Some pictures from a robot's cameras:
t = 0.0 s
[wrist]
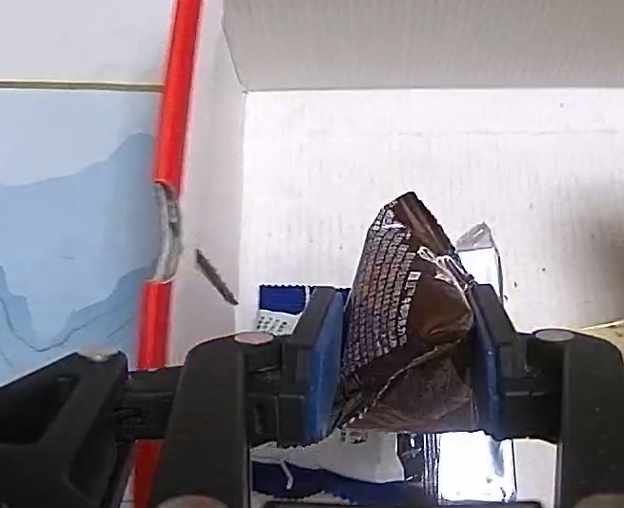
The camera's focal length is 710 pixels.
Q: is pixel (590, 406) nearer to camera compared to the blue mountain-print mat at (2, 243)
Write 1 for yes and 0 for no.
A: 1
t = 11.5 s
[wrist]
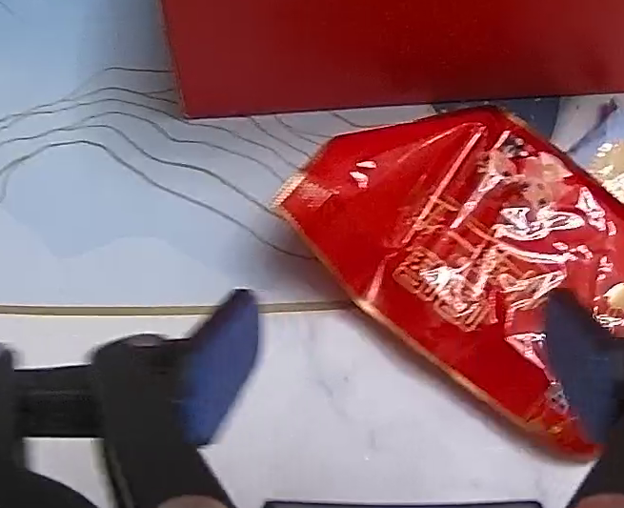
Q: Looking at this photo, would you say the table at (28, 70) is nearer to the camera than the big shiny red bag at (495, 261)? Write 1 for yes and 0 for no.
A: 0
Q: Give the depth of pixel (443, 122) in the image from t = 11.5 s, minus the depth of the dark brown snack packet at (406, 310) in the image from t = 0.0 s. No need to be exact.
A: 15 centimeters
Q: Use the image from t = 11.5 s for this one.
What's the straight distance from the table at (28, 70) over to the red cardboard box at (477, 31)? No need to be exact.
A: around 22 centimeters
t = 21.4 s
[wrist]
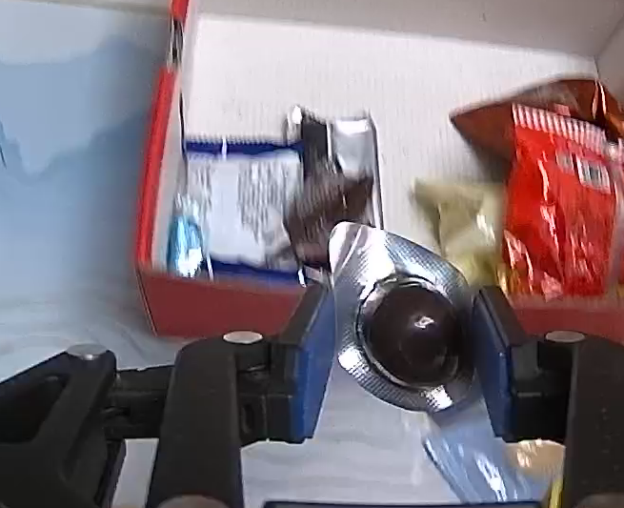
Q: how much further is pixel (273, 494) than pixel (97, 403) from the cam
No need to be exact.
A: around 25 centimeters
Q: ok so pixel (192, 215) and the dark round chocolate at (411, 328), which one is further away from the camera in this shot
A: pixel (192, 215)
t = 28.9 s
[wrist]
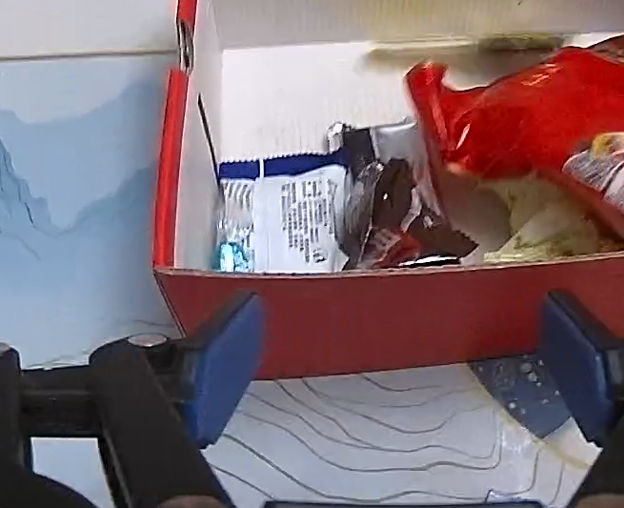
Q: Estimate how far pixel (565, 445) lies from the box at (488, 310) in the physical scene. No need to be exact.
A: around 9 centimeters
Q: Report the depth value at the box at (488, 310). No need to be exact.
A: around 26 centimeters
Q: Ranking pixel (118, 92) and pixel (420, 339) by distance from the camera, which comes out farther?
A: pixel (118, 92)
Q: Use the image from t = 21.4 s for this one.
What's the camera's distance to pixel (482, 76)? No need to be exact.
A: around 44 centimeters
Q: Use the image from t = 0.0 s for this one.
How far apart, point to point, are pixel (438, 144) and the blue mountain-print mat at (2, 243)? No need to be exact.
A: around 21 centimeters
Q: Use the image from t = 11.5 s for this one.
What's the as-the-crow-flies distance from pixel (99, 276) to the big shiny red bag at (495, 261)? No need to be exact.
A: around 17 centimeters
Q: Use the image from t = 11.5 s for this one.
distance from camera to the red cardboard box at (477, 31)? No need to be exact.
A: around 27 centimeters
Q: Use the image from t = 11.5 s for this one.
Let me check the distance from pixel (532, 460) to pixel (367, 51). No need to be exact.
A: around 18 centimeters
